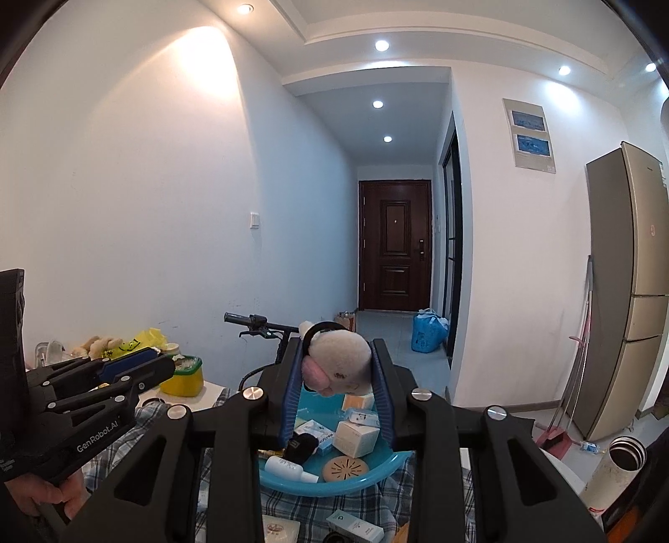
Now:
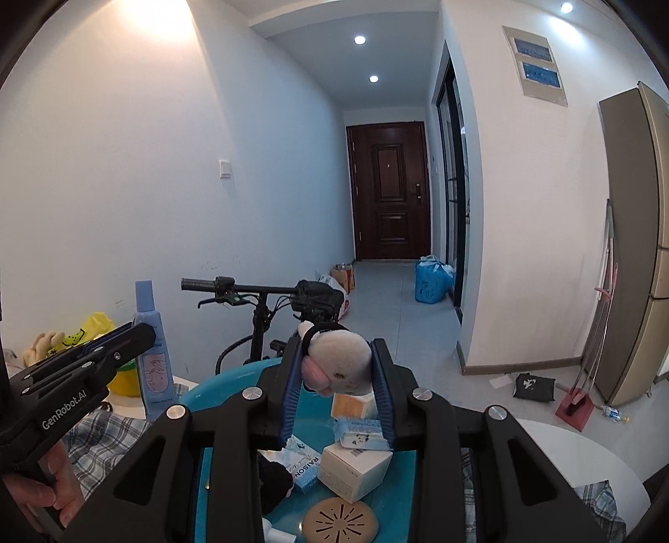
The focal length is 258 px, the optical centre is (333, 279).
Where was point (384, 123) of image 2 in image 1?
[394, 180]
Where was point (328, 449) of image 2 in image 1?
[341, 422]
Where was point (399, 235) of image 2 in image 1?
[400, 288]
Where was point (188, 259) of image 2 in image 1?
[219, 295]
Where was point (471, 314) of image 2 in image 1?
[458, 362]
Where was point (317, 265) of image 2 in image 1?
[323, 311]
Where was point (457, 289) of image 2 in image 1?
[450, 340]
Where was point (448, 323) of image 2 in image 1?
[440, 370]
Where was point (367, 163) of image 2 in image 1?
[375, 218]
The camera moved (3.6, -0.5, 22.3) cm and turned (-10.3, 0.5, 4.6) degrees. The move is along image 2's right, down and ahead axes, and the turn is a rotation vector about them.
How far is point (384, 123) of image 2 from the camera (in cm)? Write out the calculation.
Same point in image 1: (394, 180)
Lens distortion: too large to triangulate
Depth ≈ 330.9 cm
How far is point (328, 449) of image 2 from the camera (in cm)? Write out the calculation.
Same point in image 1: (341, 422)
Lens distortion: too large to triangulate
Depth ≈ 23.7 cm
